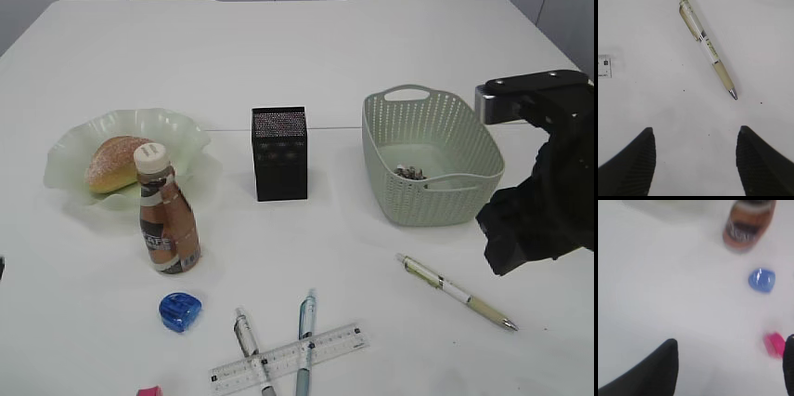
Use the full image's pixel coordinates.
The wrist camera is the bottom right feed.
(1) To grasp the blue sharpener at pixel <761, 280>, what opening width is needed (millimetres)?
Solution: I'd put it at 41 mm.
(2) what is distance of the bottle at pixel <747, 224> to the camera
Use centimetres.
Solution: 26.5 cm from the camera.
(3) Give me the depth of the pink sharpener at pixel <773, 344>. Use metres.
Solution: Close to 0.290 m.
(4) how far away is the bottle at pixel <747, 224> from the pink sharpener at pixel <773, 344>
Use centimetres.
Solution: About 16.1 cm apart.
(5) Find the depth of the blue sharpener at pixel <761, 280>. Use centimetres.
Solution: 32.5 cm.
